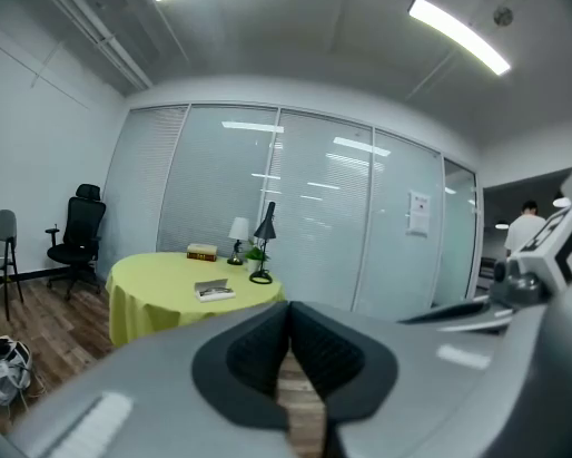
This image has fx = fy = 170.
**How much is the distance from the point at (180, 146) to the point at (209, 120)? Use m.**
0.44m

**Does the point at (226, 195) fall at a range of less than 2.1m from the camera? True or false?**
True

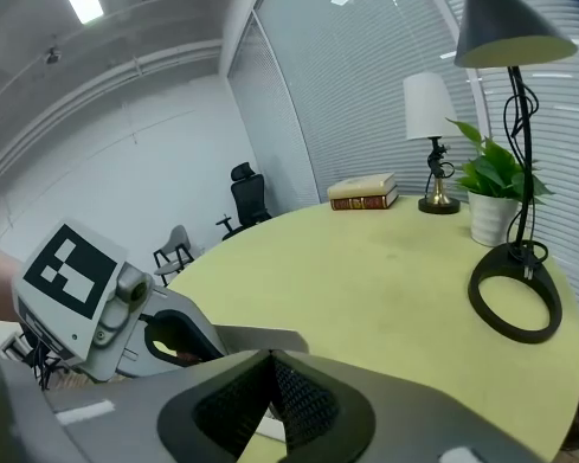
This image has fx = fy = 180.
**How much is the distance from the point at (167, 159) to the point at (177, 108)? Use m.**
0.69m

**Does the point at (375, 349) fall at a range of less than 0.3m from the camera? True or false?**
True

